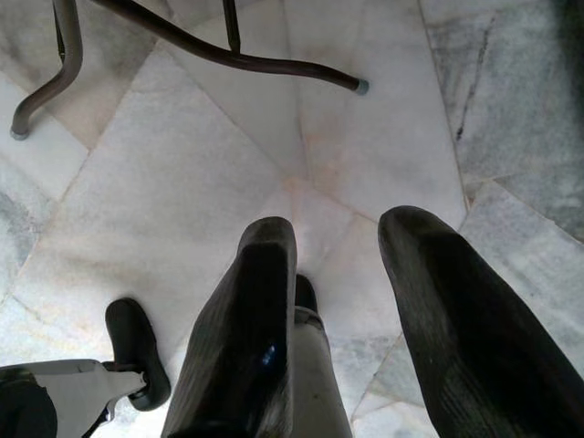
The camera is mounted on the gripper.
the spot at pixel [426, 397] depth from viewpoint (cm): 7.3
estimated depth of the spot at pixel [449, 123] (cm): 64.8
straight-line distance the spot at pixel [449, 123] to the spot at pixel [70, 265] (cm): 72.0
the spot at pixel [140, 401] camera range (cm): 59.2
